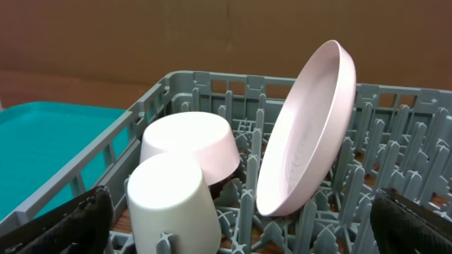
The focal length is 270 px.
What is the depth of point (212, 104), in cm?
49.1
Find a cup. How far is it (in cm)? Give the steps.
Position in the image: (171, 207)
Edge pixels: (130, 212), (212, 199)
Span in the image = √((212 - 130)² + (212 - 199)²) = 83 px
Real span ≈ 6.2 cm
Depth = focal length · real span / span in the image = 270 · 6.2 / 83 = 20.2 cm
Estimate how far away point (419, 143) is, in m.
0.368
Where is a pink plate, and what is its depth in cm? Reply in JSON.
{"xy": [314, 116], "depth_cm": 31.4}
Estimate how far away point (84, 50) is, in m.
0.694
